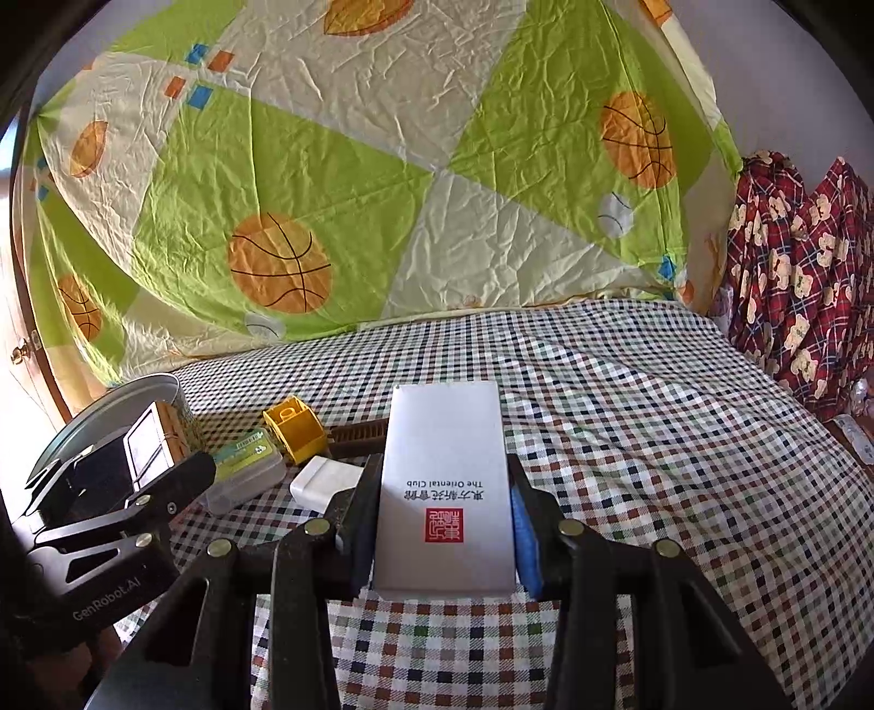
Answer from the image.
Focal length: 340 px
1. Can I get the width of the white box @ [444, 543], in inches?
1.5in
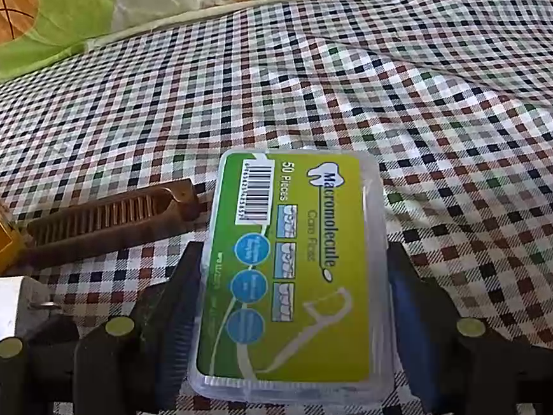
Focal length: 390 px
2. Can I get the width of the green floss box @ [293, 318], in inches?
2.0in
